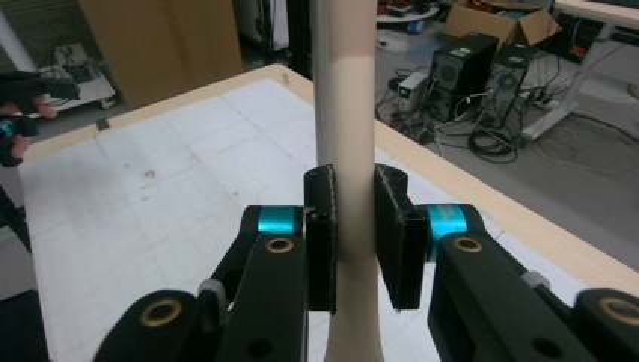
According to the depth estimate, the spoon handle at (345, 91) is 3.8 in from the camera.
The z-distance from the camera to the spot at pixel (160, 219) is 18.2 in.
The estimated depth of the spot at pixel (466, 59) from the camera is 61.4 in.
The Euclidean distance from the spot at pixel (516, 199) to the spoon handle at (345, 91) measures 60.5 in.
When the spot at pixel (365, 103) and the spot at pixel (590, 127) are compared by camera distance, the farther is the spot at pixel (590, 127).
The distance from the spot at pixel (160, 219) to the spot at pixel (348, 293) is 16.7 in.
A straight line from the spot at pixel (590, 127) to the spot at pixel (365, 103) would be 87.3 in long.
